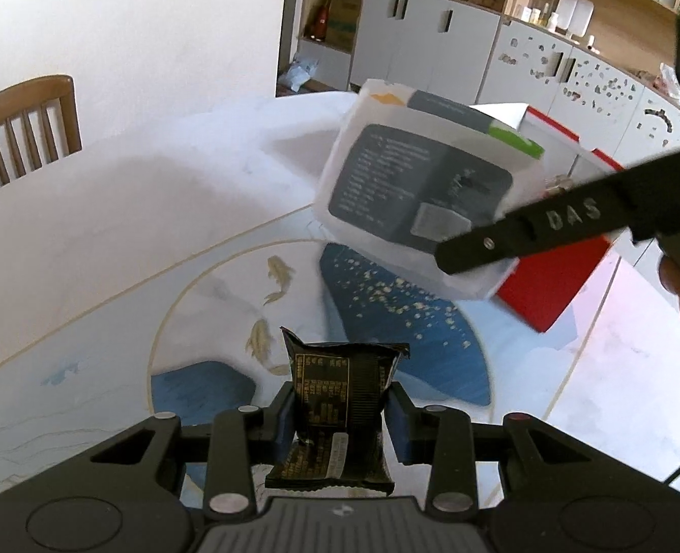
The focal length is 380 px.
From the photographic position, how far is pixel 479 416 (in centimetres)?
23.8

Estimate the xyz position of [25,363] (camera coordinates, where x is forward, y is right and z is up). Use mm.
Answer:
(205, -235, -60)

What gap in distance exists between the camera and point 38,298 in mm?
245

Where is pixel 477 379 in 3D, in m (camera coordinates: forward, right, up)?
(0.261, 0.102, -0.075)

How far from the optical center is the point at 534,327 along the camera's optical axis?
0.998 feet

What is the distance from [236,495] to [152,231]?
314mm

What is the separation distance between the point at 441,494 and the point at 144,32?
1.195 metres

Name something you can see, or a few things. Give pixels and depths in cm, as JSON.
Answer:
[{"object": "white table", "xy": [90, 226], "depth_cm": 31.3}, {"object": "small black snack packet", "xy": [340, 398], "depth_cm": 12.4}]

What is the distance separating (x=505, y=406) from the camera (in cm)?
24.6

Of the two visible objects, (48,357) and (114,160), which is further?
(114,160)

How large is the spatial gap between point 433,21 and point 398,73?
1.434ft

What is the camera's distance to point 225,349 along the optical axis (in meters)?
0.248

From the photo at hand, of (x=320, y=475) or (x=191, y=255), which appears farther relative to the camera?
(x=191, y=255)

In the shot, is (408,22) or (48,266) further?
(408,22)

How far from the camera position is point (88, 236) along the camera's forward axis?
0.995ft

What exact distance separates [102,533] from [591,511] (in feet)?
0.276

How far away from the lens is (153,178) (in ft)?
1.239

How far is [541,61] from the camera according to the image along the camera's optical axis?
4.955ft
